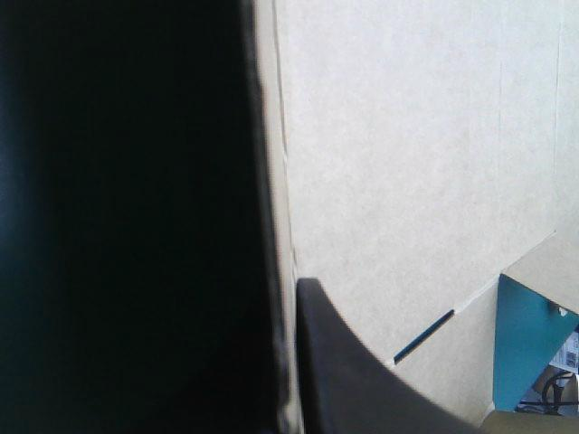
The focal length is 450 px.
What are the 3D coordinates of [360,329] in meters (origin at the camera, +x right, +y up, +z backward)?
(0.033, -0.059, -0.197)

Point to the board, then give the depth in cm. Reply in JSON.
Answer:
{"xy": [407, 163], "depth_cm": 20.6}

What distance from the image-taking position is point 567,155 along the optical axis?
1.188ft

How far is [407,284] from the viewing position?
220mm

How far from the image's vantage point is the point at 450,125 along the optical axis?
22.8 cm

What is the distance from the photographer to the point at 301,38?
5.98 inches

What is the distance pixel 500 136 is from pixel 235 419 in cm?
26.0

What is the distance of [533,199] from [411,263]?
156 mm

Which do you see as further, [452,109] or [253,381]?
[452,109]

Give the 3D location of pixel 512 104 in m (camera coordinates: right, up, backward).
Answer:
(0.139, 0.056, -0.277)

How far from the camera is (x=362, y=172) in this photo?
0.605ft

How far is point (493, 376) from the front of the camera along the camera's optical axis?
31.0 cm

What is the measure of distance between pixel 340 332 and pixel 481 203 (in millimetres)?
207

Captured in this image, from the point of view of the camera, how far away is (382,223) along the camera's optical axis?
199 mm

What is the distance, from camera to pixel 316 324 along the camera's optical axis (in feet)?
0.298

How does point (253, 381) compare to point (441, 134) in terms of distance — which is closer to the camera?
point (253, 381)

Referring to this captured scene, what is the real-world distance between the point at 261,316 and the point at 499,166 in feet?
0.755

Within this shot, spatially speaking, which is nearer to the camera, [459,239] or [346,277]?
[346,277]
